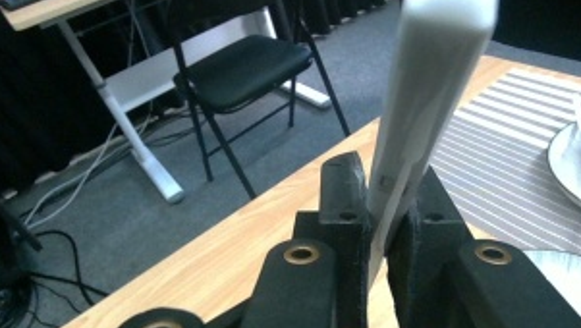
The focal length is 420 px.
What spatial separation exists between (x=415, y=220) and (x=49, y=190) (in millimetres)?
2135

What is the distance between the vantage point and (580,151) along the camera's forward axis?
42.8 cm

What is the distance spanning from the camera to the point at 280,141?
1724 mm

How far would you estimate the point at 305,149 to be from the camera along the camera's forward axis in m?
1.635

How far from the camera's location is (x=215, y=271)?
0.472m

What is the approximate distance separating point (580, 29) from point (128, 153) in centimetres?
185.6

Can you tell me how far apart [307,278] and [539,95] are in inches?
23.85

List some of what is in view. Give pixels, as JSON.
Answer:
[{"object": "long white spoon", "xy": [435, 68]}]

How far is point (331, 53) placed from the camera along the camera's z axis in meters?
2.289

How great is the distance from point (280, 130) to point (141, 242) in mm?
692

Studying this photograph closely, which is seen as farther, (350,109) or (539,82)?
(350,109)

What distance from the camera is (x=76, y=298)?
1399 mm

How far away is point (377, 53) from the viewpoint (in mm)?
2139

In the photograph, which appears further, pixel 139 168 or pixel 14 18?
pixel 139 168

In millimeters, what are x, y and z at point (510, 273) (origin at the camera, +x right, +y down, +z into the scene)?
(36, 18, 64)

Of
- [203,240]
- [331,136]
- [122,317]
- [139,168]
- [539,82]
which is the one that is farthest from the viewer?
[139,168]

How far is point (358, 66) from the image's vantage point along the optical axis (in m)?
2.070

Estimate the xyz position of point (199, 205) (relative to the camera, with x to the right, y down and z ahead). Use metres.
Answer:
(-0.327, 0.153, 1.577)
